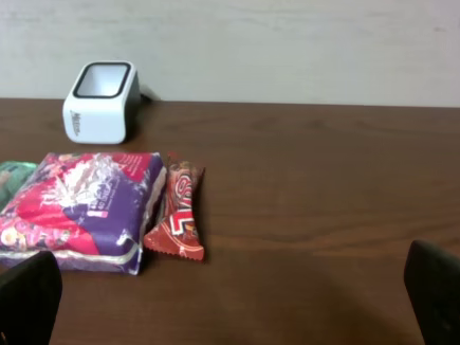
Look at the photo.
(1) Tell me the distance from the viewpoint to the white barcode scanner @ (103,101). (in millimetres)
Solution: 460 mm
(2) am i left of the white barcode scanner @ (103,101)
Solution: No
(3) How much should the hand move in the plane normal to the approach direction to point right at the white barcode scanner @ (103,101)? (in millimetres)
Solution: Left 167 mm / down 56 mm
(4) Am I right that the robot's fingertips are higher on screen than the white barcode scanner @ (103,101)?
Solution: No
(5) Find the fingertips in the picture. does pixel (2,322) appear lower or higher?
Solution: Lower
